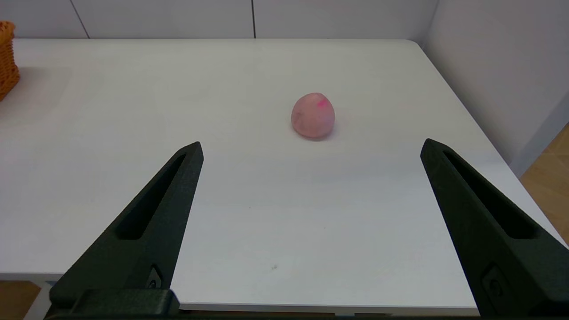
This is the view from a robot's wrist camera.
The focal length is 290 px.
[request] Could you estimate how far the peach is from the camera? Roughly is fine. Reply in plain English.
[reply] Its depth is about 37cm.
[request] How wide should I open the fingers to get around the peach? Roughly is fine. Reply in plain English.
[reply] I'd put it at 6cm.
